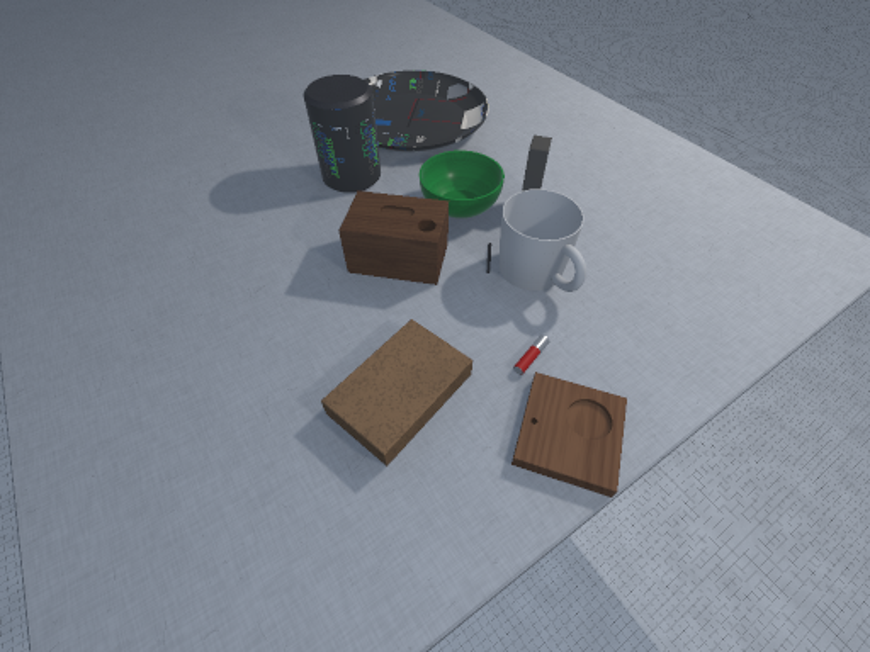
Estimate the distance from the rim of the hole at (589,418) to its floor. 0.2 inches
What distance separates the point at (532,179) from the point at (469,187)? 3.2 inches
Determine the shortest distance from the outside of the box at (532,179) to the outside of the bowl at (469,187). 0.9 inches
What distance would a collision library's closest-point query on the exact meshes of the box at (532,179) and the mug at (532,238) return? 2.1 inches
